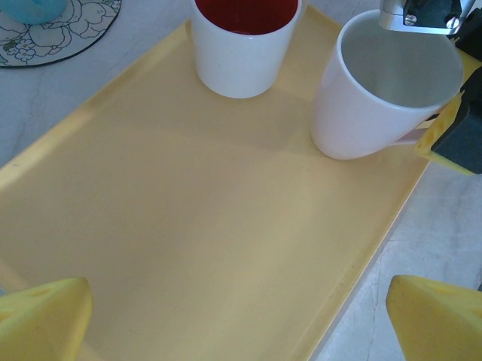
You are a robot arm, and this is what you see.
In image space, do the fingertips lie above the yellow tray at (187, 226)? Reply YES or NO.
NO
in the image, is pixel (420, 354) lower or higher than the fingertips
lower
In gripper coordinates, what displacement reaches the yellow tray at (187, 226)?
4.0 cm left, 6.6 cm down, 13.1 cm forward
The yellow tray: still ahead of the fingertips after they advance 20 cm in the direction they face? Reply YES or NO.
NO
